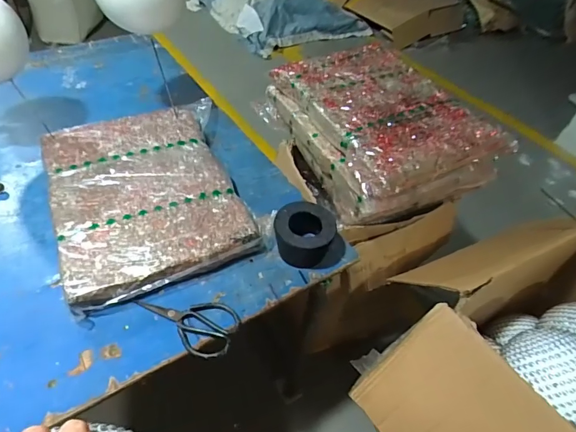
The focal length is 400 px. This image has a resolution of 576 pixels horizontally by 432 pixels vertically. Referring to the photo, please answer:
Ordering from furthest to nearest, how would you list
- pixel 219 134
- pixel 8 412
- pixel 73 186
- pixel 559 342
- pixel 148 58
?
1. pixel 148 58
2. pixel 219 134
3. pixel 73 186
4. pixel 559 342
5. pixel 8 412

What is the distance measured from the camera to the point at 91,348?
2.139ft

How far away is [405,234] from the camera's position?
98.8 cm

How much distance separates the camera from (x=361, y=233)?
3.105 feet

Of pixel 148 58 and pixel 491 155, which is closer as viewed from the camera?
pixel 491 155

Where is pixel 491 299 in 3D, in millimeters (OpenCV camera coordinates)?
(478, 196, 946)

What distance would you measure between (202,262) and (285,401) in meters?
0.79

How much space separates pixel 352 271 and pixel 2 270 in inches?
28.73

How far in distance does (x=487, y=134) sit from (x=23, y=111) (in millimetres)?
1235

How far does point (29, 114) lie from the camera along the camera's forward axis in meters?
1.11

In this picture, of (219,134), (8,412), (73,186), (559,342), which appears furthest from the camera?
(219,134)

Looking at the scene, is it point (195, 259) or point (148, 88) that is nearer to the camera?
point (195, 259)

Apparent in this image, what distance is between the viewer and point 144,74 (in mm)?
1322

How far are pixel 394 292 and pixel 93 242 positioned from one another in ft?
3.81

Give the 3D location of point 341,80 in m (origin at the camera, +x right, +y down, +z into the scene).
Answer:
(0.145, -0.369, 1.095)

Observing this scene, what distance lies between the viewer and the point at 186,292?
73.4cm

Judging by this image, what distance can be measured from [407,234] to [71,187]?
767 millimetres

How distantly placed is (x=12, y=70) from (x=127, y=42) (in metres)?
0.65

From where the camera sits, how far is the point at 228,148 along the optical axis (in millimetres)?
1066

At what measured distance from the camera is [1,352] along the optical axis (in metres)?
0.64

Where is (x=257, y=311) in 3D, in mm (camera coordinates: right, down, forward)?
(-54, 171, 719)

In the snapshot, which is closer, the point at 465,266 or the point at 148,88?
the point at 465,266

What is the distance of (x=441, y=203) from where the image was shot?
1018 millimetres
